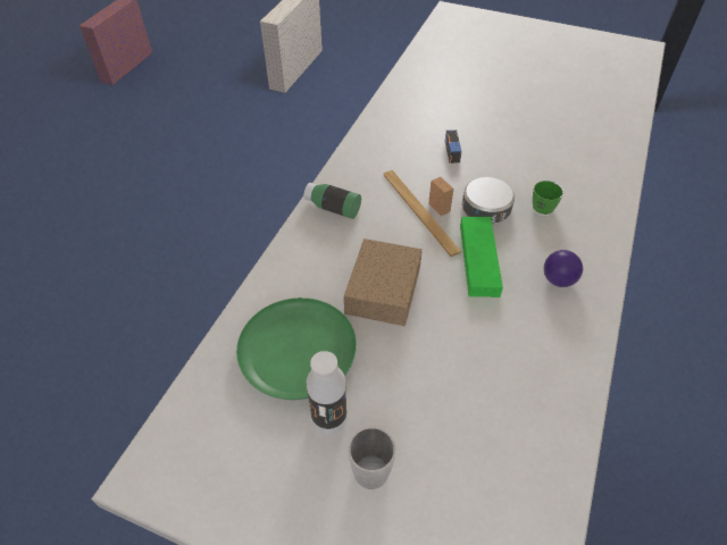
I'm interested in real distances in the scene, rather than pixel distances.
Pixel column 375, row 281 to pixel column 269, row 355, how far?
18.3 cm
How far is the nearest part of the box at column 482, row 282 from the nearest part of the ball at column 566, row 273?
6.6 cm
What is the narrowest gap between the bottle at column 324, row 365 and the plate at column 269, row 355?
0.5 cm
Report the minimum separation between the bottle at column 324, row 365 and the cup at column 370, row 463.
4.0 cm
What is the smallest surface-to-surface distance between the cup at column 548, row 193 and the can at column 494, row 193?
3.0 cm
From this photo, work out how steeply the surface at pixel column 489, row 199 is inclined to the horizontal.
0°
